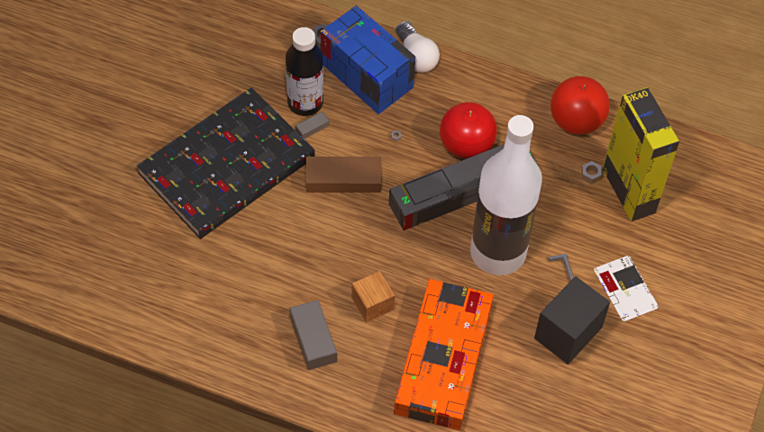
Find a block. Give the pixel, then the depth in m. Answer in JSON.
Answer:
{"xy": [373, 296], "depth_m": 2.104}

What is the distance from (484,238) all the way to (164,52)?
567mm

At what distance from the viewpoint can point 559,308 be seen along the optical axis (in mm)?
2065

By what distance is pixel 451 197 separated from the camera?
86.03 inches

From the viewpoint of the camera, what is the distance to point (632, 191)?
217.7 centimetres

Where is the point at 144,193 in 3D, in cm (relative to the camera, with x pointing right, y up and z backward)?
(-32.3, 3.0, -222.2)

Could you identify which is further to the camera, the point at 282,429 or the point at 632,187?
the point at 282,429

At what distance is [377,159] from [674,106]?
4.205ft

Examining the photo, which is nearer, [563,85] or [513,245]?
[513,245]

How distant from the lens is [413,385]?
6.713 feet

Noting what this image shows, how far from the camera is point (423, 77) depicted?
2333mm

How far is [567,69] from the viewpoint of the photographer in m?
3.391

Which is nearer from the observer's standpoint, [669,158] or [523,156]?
[523,156]

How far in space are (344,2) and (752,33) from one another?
0.866 meters

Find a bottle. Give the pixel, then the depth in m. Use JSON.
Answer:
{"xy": [506, 202], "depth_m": 2.013}

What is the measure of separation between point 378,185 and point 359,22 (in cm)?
24.0

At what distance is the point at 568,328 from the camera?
2051mm

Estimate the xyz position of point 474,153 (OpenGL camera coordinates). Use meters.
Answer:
(0.126, 0.085, -2.223)

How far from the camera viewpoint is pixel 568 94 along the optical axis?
223.8cm
